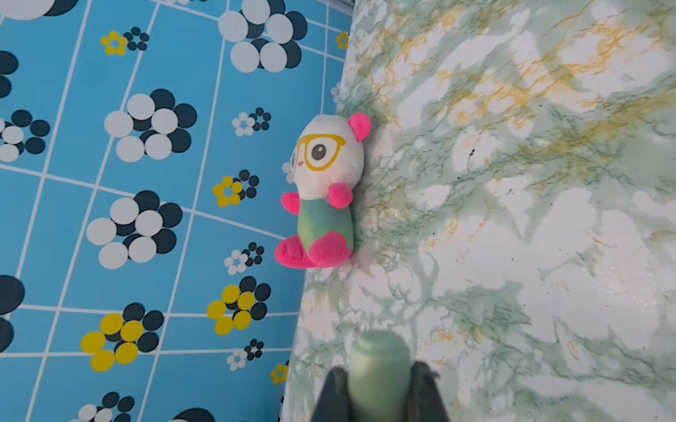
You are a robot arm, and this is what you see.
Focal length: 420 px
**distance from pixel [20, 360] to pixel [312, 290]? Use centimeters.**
The distance is about 37.5 cm.

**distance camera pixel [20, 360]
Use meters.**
It's roughly 0.598 m from the lens.

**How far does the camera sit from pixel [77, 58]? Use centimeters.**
About 57.3 cm.

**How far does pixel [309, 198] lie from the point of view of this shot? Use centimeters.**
It's 55.0 cm away.

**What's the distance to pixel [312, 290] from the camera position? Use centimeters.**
65.1 cm.

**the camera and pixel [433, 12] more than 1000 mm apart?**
no

